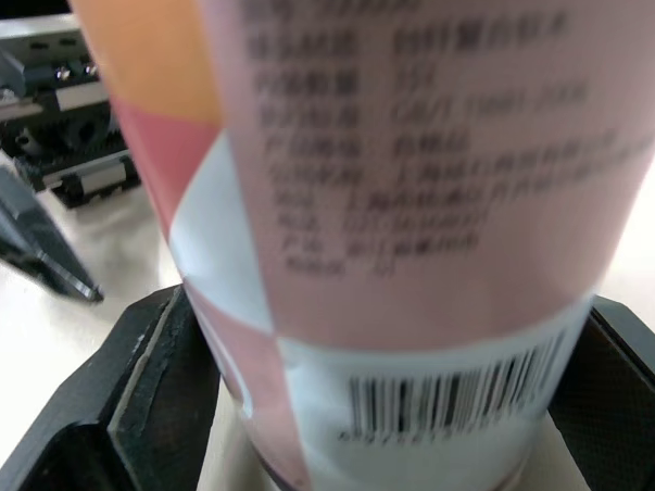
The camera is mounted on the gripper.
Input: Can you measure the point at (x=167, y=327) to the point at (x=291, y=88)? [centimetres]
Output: 4.5 centimetres
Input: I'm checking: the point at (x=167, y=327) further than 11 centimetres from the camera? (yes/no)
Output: no
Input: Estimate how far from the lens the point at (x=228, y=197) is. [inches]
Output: 1.8 inches
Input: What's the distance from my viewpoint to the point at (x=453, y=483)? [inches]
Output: 2.5 inches
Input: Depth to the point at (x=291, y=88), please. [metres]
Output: 0.039 metres
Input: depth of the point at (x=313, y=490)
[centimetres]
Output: 6.6 centimetres
